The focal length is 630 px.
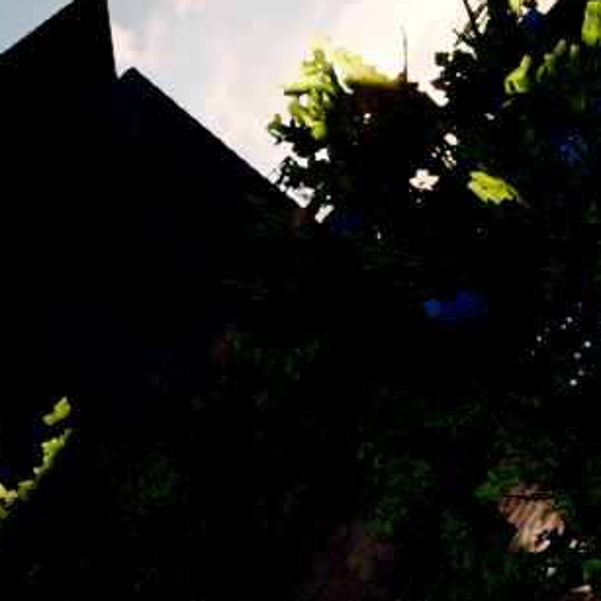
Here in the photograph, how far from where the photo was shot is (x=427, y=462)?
5352 mm

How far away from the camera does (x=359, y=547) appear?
7289 millimetres

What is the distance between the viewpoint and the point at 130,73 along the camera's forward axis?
8.03m

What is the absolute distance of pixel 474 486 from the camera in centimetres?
525

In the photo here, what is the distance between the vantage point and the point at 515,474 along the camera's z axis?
5.17 metres
